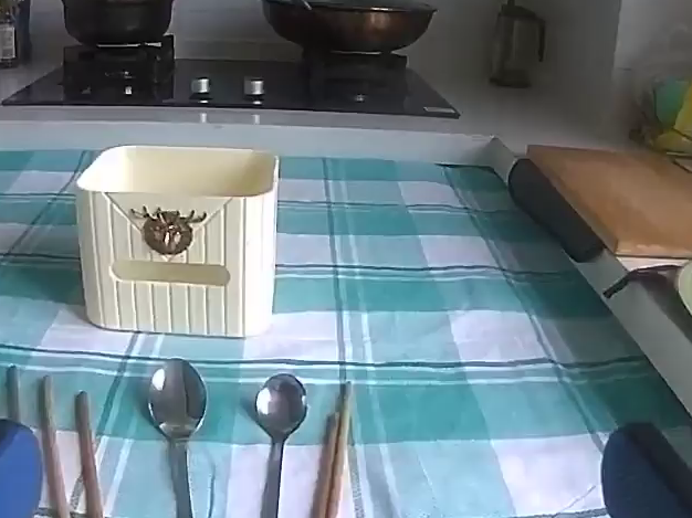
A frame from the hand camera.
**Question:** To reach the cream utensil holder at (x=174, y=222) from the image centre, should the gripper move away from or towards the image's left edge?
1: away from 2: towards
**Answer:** 2: towards

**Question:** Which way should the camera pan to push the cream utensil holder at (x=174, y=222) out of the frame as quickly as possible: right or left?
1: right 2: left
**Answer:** 1: right

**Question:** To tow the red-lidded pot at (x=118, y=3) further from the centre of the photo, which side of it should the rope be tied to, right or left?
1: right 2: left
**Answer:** 2: left

